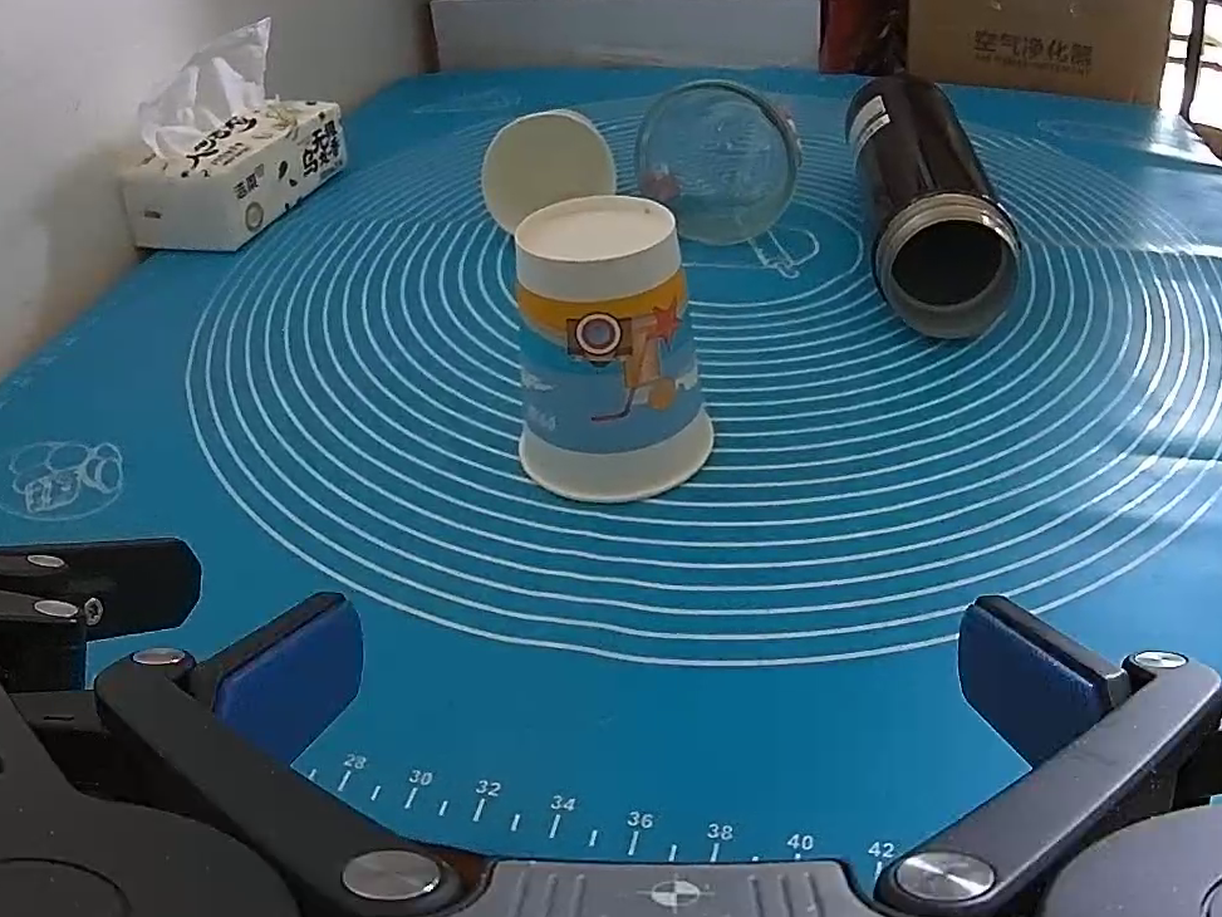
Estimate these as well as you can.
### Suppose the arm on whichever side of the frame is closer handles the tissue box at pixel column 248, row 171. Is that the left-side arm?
yes

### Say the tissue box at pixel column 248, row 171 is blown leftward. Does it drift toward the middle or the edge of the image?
the edge

